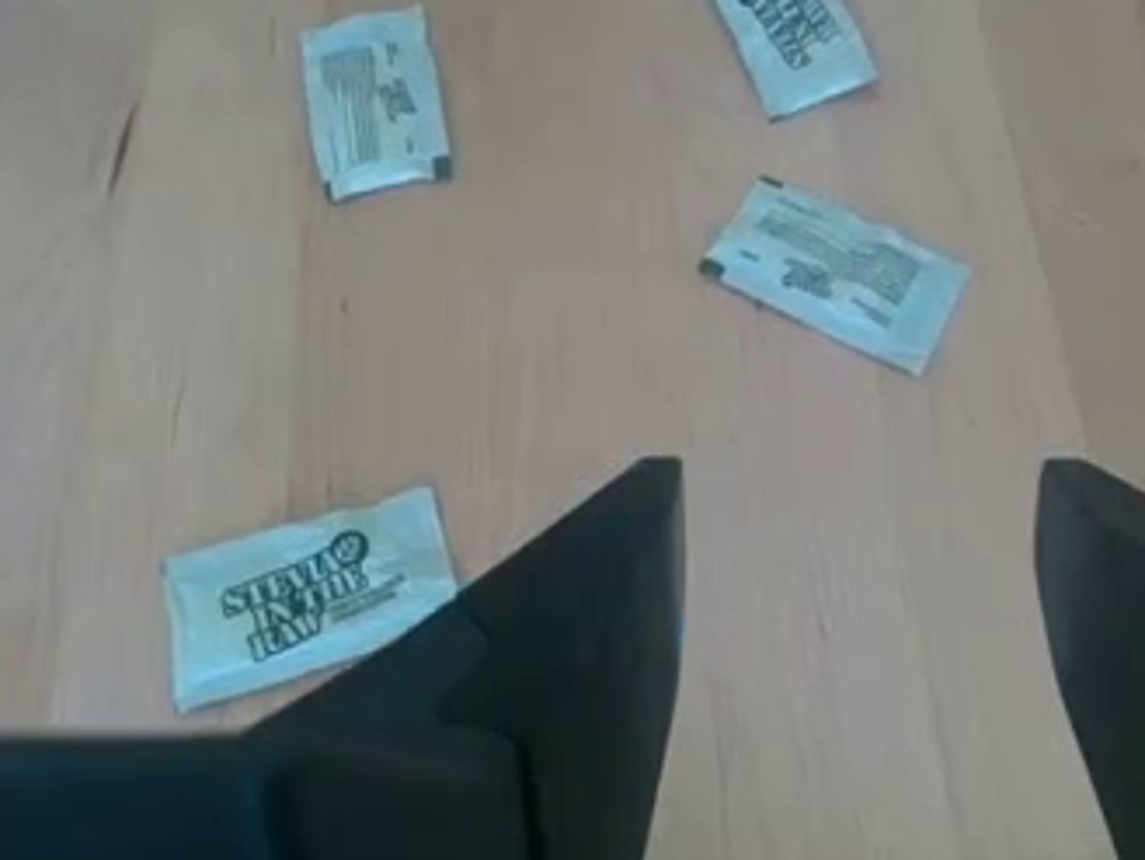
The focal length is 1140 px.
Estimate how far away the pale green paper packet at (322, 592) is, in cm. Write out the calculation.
True span ≈ 6.1 cm
Edge pixels: (171, 636), (446, 558)
Span in pixels = √((446 - 171)² + (636 - 558)²) = 286 px
Depth = focal length · true span / span in pixels = 1140 · 6.1 / 286 = 24.3 cm
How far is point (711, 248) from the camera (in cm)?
29.1
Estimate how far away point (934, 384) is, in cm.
27.6
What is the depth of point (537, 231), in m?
0.294
